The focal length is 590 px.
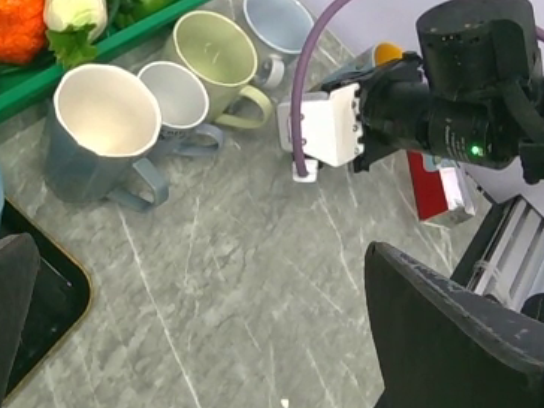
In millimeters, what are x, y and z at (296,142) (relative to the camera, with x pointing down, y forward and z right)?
(-47, 446, 18)

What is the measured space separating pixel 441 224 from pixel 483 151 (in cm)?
32.0

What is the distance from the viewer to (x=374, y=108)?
0.490 metres

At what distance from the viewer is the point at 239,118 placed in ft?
1.972

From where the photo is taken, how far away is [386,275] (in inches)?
5.19

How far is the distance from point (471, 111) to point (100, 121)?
0.275 metres

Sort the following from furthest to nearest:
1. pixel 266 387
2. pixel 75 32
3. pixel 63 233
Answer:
pixel 266 387 > pixel 63 233 > pixel 75 32

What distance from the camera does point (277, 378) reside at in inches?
21.17

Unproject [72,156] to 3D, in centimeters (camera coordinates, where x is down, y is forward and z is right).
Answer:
(-3.5, 42.2, -14.8)

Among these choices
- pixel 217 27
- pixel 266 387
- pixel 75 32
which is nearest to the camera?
pixel 75 32

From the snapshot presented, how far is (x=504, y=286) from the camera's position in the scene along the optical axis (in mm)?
746

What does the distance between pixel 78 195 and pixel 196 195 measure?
13.2 centimetres

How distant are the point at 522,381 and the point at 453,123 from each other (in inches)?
15.12

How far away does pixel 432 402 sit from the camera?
0.344 feet

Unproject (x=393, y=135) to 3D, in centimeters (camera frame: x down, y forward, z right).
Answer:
(-5.6, 48.3, 9.8)

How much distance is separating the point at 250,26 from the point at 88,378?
0.358 m

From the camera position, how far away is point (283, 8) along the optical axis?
627 millimetres

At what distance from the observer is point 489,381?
0.083 m

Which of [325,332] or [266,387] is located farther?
[325,332]

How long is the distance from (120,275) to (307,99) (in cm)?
21.9

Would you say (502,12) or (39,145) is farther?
(39,145)

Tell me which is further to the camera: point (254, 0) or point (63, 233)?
point (254, 0)

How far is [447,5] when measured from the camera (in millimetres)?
409
